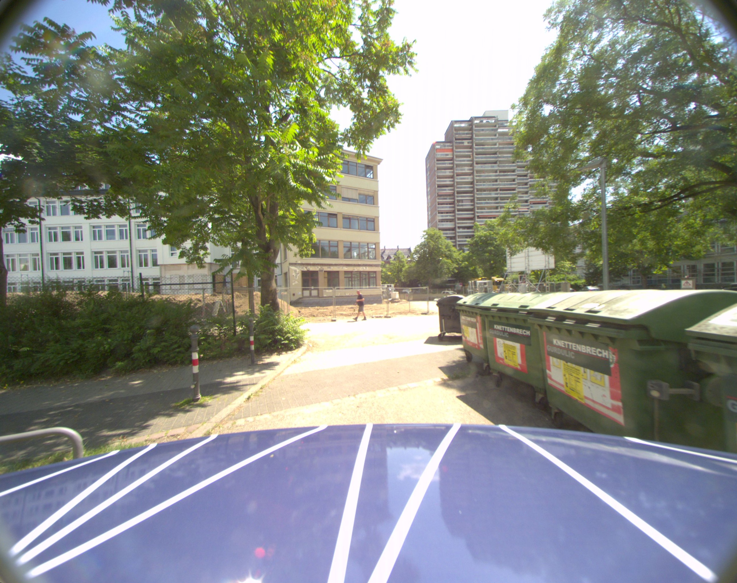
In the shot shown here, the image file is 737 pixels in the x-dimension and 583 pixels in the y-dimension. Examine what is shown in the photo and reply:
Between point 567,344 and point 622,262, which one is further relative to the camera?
point 622,262

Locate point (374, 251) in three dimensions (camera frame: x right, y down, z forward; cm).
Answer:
(63, -639, 3871)

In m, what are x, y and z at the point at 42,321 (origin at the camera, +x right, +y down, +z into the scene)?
(-6.46, 0.53, 5.10)

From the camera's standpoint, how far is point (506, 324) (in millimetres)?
3489

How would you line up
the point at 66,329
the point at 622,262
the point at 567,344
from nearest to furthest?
the point at 567,344, the point at 66,329, the point at 622,262

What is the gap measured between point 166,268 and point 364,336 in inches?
1463

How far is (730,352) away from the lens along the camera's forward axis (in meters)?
1.35

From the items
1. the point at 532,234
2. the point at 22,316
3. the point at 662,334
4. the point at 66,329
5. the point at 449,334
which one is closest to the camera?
the point at 662,334

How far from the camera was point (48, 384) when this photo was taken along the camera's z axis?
5.08 metres

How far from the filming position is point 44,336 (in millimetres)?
4944

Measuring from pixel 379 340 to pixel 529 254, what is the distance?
83.0ft

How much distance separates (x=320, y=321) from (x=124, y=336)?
1044cm

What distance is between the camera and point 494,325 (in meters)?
3.68

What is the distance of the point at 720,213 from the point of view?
409 inches

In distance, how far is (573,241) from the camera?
1156 centimetres

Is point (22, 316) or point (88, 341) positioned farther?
point (88, 341)

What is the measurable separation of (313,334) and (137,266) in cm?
4259

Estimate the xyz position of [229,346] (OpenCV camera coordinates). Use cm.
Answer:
(-349, 130, 643)

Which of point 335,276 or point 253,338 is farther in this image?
point 335,276

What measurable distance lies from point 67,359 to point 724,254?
59957mm

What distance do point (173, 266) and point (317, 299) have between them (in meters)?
20.1

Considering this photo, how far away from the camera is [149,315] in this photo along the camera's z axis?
6.17 m

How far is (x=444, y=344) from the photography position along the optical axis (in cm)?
837
